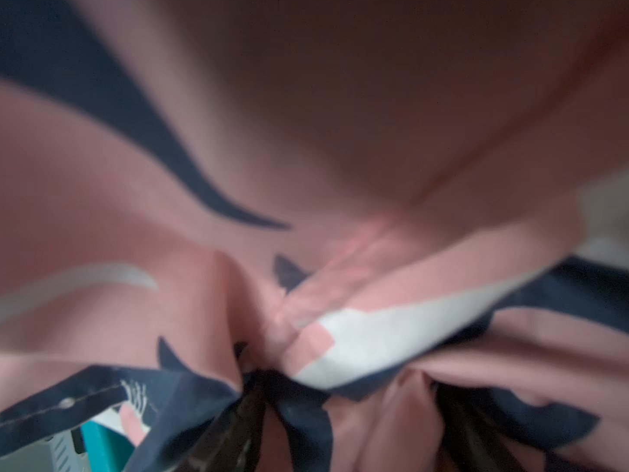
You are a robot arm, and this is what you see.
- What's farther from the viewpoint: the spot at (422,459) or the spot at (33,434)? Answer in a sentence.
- That's the spot at (33,434).
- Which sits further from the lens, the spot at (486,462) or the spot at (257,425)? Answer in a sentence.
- I think the spot at (257,425).
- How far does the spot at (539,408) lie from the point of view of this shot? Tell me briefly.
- Roughly 6.8 cm.
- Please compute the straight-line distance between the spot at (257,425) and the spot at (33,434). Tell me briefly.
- 9.4 cm
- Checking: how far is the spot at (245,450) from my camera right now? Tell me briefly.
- 7.8 cm or so.
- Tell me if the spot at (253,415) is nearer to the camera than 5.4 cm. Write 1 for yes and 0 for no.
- 0
